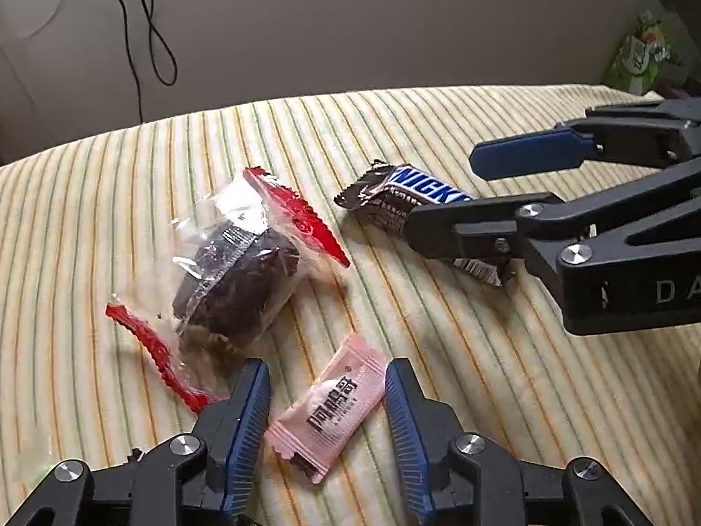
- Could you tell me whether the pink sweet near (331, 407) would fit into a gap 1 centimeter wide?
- No
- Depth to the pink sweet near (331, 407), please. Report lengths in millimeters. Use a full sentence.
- The pink sweet near (331, 407) is at a depth of 120 millimeters.
